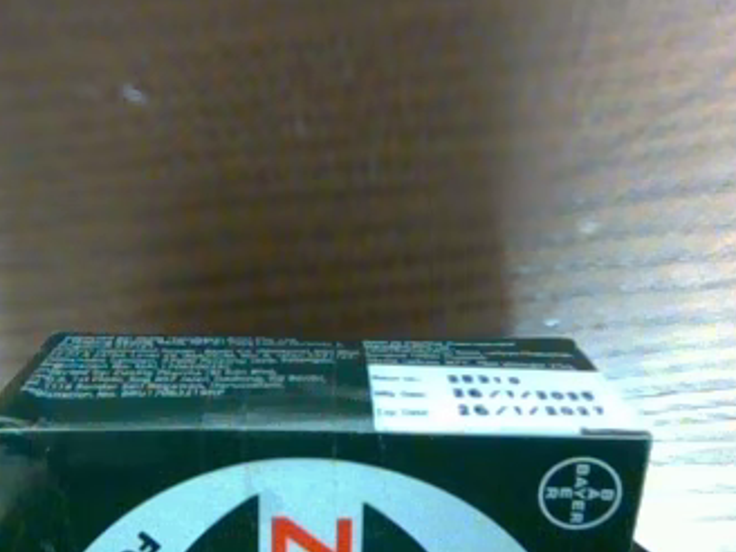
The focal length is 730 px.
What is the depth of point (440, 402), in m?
0.07
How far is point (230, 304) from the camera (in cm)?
10.8
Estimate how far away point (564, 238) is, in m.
0.10
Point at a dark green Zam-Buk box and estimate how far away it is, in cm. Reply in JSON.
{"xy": [313, 519], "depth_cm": 6.7}
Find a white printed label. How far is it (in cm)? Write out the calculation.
Pixel: (431, 398)
Edges: (373, 398), (618, 398)
Size in pixels = 618 - 373 = 245 px
Physical size ≈ 2.4 cm
Depth = focal length × physical size / size in pixels = 730 × 2.4 / 245 = 7.2 cm
